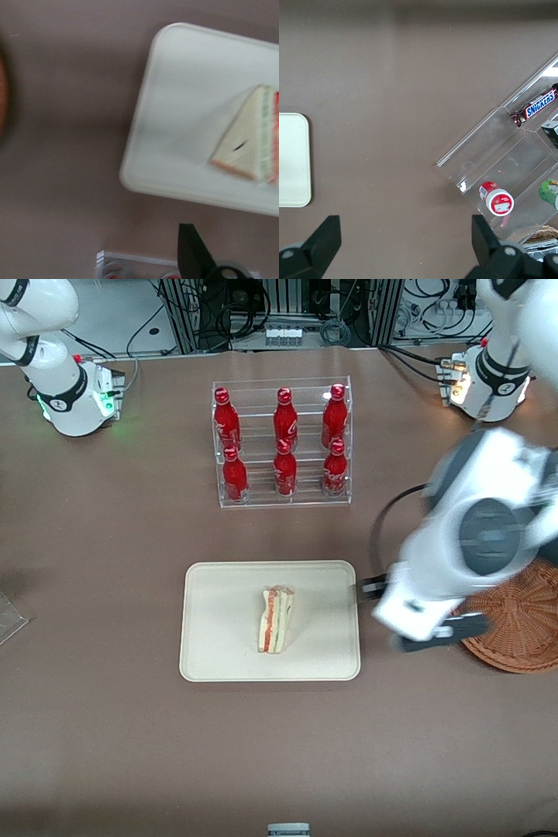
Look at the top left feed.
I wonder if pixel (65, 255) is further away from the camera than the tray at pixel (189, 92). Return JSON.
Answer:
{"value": true}
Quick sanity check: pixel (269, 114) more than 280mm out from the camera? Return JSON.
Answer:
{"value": true}
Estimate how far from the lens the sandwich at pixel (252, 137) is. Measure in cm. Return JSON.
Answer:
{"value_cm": 44.4}
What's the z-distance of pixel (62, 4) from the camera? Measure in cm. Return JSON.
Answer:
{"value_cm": 39.3}
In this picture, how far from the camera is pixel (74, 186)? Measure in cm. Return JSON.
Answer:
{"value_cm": 50.4}
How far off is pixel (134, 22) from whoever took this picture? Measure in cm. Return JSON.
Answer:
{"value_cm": 41.1}
